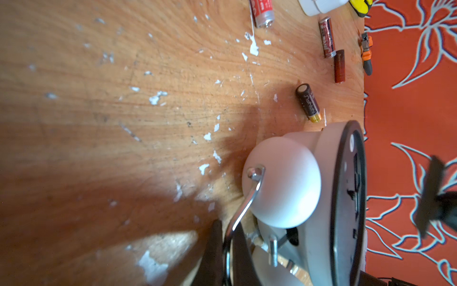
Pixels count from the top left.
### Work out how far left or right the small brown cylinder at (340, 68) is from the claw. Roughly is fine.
18 cm to the right.

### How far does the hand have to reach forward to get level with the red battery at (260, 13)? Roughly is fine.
8 cm.

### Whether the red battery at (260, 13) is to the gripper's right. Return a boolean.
True

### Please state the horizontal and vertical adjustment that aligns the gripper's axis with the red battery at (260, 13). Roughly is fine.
2 cm to the right and 11 cm up.

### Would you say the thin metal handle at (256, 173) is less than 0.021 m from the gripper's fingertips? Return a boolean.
False

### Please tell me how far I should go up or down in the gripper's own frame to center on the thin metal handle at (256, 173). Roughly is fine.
3 cm up.

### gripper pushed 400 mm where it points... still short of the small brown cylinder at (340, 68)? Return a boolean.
False

